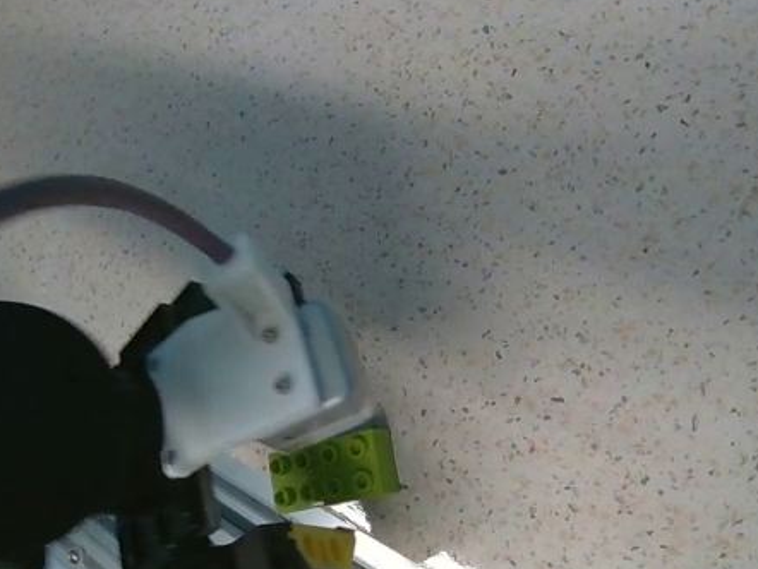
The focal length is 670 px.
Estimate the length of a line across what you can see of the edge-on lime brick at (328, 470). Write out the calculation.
Actual size ≈ 6.6 cm
Endpoints: (270, 482), (393, 458)
Size in the image = √((393 − 270)² + (482 − 458)²) = 125 px
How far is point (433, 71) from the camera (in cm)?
34.1
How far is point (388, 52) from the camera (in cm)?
35.6
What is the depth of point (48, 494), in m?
0.158
